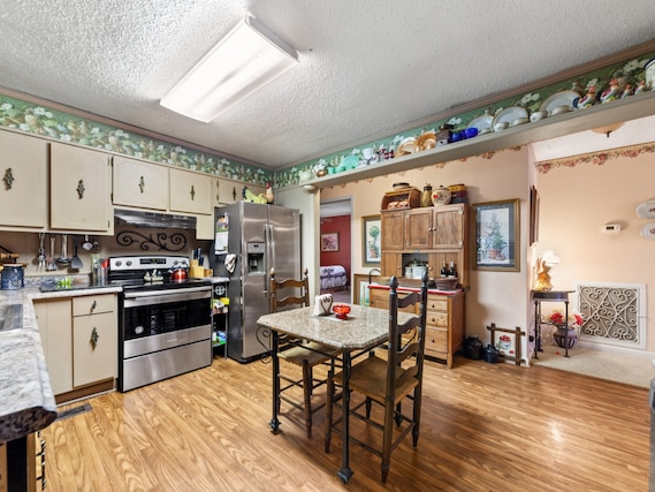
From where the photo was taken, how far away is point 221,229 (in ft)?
11.2

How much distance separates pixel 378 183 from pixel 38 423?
425 centimetres

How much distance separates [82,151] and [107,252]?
0.99 meters

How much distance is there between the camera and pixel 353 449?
1.80 m

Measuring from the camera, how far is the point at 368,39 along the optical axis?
1.72m

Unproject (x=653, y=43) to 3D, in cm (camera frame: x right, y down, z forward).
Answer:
(194, -121, 173)

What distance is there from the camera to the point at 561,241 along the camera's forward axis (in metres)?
3.96

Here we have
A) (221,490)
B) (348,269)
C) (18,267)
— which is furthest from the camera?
(348,269)

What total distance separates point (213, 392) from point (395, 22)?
3027 millimetres

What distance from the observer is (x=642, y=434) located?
1.91 metres

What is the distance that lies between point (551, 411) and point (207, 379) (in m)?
2.94

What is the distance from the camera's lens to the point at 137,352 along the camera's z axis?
2573mm

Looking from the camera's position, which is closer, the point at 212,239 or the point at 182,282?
the point at 182,282

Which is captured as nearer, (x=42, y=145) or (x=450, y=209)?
(x=42, y=145)

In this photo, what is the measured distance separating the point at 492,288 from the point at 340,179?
220 centimetres

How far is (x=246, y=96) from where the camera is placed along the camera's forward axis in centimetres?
217

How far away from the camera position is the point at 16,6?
4.74 feet

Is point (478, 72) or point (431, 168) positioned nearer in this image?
point (478, 72)

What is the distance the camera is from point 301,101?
7.85 ft

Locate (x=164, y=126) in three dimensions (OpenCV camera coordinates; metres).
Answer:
(-1.65, -1.20, 2.83)

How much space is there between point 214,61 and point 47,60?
116 cm

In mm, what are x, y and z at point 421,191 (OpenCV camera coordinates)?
(1261, -726, 3833)

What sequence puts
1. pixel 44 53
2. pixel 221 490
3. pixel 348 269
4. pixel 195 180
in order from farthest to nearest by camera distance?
pixel 348 269, pixel 195 180, pixel 44 53, pixel 221 490
